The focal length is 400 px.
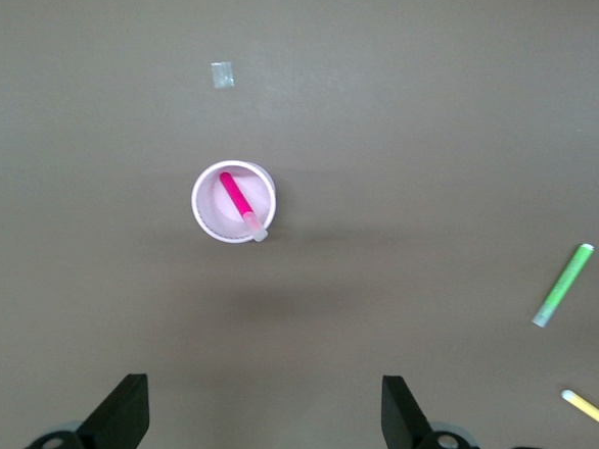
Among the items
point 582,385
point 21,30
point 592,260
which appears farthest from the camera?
point 582,385

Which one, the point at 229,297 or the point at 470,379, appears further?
the point at 470,379

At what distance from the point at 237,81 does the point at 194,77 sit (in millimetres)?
54

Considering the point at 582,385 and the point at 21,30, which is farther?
the point at 582,385

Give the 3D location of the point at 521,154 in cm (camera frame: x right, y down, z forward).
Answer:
(29.3, -9.2, 52.8)

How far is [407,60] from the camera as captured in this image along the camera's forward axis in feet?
1.645

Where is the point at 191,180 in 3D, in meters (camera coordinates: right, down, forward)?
(-0.142, -0.058, 0.518)

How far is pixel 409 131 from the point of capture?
51.7cm

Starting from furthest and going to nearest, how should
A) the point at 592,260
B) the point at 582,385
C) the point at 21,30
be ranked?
the point at 582,385 → the point at 592,260 → the point at 21,30

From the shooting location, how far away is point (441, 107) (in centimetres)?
51.3

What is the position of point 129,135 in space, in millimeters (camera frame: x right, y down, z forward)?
(-218, -115, 505)

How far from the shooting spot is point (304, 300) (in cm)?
55.4

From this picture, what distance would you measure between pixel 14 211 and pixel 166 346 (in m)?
0.273

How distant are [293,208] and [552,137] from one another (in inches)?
13.86

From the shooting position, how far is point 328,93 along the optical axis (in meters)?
0.505

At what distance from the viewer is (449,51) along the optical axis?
1.644 ft

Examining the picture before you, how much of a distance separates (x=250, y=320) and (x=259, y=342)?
0.115 feet

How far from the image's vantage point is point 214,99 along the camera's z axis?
0.501 meters

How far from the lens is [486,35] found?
49.9 cm

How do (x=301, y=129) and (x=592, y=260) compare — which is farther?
(x=592, y=260)

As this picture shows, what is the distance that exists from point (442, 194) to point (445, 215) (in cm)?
3.0

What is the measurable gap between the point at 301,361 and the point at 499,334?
0.291m

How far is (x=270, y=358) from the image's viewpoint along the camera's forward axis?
0.569m
